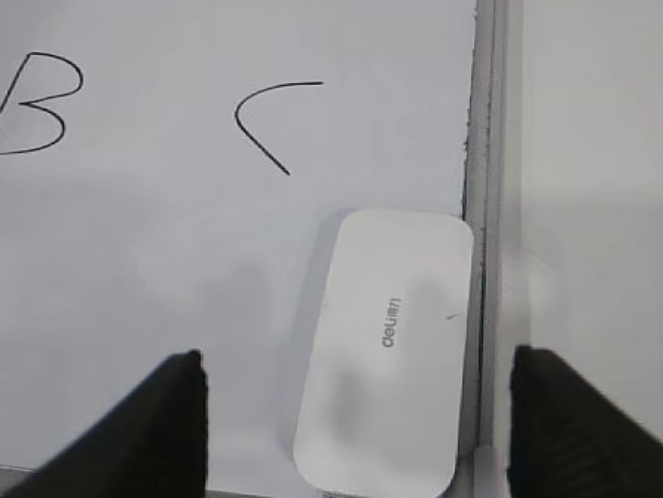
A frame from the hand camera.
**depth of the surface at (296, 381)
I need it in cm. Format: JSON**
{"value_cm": 31.9}

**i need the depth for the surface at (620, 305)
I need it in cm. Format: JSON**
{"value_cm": 33.0}

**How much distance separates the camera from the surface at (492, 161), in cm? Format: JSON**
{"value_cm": 37.6}

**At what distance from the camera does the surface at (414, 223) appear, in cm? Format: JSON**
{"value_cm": 32.7}

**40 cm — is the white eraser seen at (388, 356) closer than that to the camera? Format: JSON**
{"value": true}

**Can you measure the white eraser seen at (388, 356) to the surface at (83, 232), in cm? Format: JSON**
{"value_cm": 18.1}

